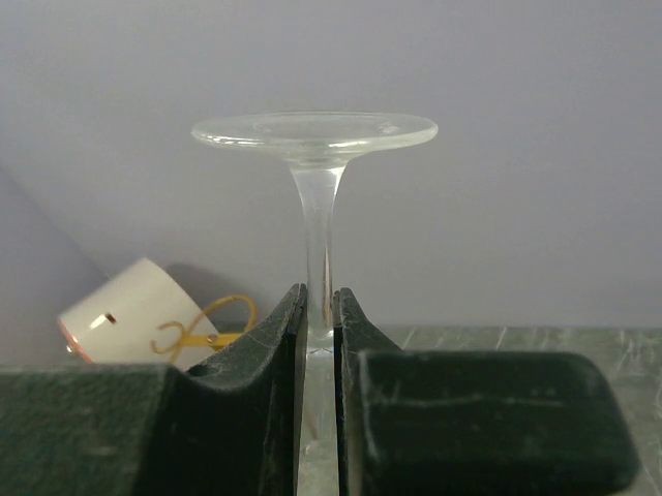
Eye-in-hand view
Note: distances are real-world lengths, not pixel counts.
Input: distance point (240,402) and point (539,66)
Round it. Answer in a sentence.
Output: Point (240,402) and point (539,66) are 44 cm apart.
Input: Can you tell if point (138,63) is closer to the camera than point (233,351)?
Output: no
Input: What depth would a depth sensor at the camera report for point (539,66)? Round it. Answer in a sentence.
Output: The depth at point (539,66) is 39 cm.
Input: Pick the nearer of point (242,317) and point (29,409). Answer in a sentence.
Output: Point (242,317) and point (29,409) differ in depth, and the closer of them is point (29,409).
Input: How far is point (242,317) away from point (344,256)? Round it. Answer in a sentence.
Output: The straight-line distance between point (242,317) and point (344,256) is 33 cm.
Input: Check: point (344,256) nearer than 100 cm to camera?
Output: yes
